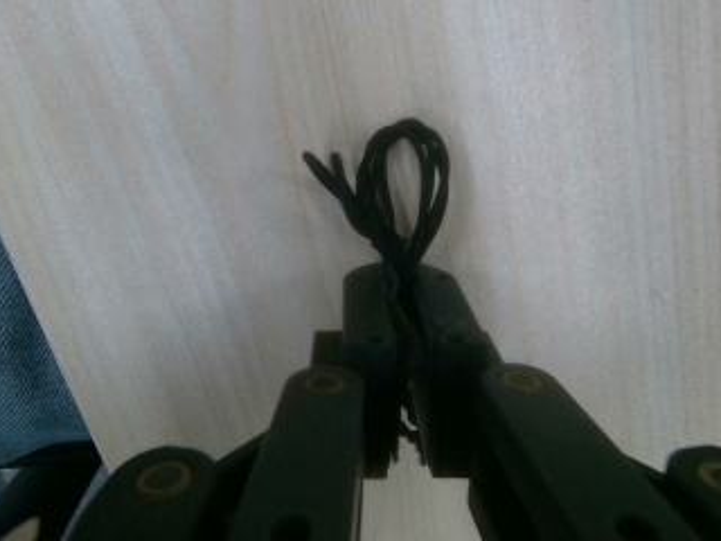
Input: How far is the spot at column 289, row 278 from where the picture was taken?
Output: The camera is 10.9 centimetres from the spot at column 289, row 278.
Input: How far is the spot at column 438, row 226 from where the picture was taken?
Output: The camera is 9.8 centimetres from the spot at column 438, row 226.
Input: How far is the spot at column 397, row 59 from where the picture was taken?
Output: The camera is 9.5 centimetres from the spot at column 397, row 59.
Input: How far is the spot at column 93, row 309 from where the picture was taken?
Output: The camera is 11.5 centimetres from the spot at column 93, row 309.
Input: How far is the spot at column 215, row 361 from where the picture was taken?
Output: The camera is 11.7 centimetres from the spot at column 215, row 361.
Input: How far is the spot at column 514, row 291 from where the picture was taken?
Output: The camera is 10.7 centimetres from the spot at column 514, row 291.
